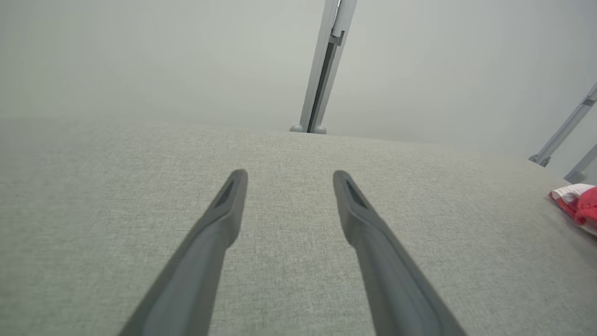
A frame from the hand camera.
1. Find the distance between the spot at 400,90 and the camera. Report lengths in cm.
68.0cm.
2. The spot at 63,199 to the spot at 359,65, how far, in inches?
25.0in.
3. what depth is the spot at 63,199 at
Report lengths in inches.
7.2in.
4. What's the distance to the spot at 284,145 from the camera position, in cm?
32.1cm.
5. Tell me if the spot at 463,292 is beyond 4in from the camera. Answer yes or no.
Yes.
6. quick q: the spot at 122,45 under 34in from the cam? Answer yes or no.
Yes.
